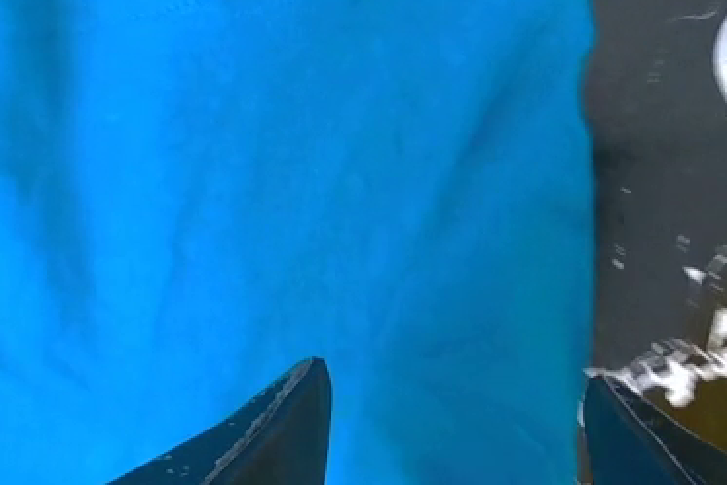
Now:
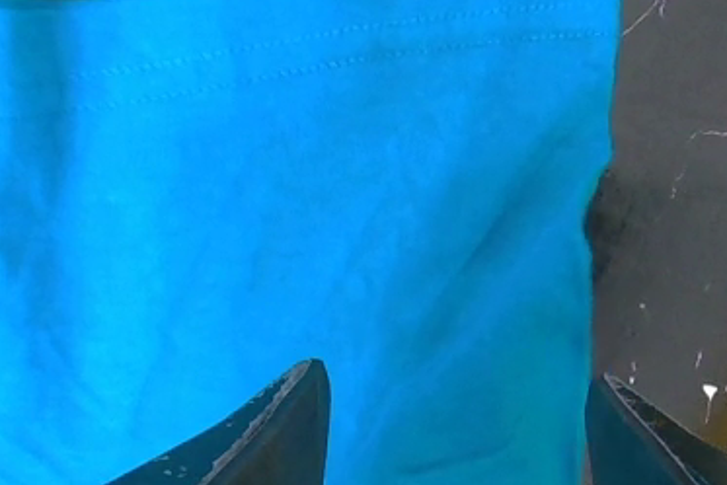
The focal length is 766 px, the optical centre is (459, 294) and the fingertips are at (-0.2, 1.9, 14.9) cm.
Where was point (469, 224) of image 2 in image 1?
[462, 116]
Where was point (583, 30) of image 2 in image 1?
out of view
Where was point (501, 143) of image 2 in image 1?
[486, 34]
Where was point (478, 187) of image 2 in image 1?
[466, 79]
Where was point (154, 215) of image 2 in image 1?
[151, 129]
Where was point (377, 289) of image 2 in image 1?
[375, 186]
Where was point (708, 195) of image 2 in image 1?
[686, 79]
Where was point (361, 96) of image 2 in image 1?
out of view
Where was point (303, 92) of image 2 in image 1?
out of view
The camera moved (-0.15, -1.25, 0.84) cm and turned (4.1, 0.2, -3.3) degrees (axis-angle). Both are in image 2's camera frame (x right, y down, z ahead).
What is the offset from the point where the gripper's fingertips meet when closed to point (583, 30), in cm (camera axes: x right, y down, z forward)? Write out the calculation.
In image 1: out of view, so can't triangulate
Depth ≈ 18.3 cm
Right of the camera = (x - centre x) · depth / focal length = (583 - 459) · 18.3 / 766 = 3.0 cm
Down from the camera = (y - centre y) · depth / focal length = (30 - 294) · 18.3 / 766 = -6.3 cm
From the fingertips = (right, down, depth) - fingertips = (3.0, -6.3, 18.3) - (-0.2, 1.9, 14.9) = (3.2, -8.2, 3.4) cm
Between the fingers? no
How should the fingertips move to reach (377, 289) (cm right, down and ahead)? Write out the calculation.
In image 1: (375, 186)
Lens distortion: small
Corrected for the turn = (375, 186) rotated by (-4.1, -0.2, 3.3) degrees = (378, 237)
Shift in y = 237 - 289 = -52 px
Pixels from centre = 237 - 294 = -57 px
Depth = (focal length · move down - pixels from centre · move ahead) / shift = (766 · (-1.25) - (-57) · 0.84) / (-52) = (-957.5 - (-47.88)) / (-52) = -909.62 / (-52) = 17.5 cm
Right of the camera = (x - centre x) · depth / focal length = (377 - 459) · 17.5 / 766 = -1.9 cm
Down from the camera = (y - centre y) · depth / focal length = (289 - 294) · 17.5 / 766 = -0.1 cm
From the fingertips = (right, down, depth) - fingertips = (-1.9, -0.1, 17.5) - (-0.2, 1.9, 14.9) = (-1.7, -2.0, 2.6) cm
Between the fingers? no
